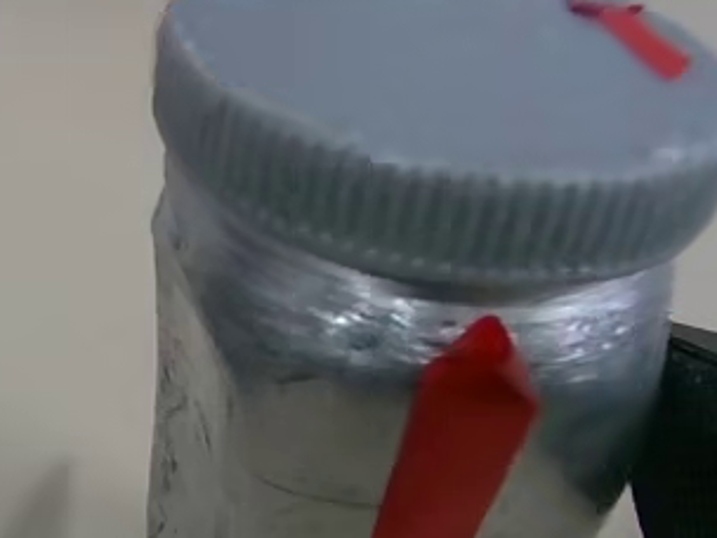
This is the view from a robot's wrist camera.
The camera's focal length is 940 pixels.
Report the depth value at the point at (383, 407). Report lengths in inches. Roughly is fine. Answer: about 3 in
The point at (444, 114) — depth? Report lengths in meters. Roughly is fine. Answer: about 0.07 m
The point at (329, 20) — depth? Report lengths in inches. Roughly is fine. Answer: about 3 in
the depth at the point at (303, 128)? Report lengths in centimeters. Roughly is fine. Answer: about 6 cm
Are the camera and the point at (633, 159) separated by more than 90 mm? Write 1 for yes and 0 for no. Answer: 0
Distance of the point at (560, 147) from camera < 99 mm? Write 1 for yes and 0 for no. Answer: 1
